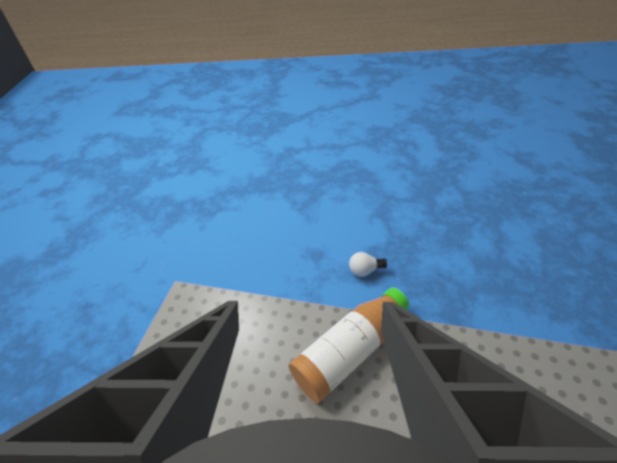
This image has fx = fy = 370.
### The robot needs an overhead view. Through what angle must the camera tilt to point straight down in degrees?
44°.

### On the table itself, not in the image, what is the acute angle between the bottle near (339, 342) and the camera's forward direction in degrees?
51°.

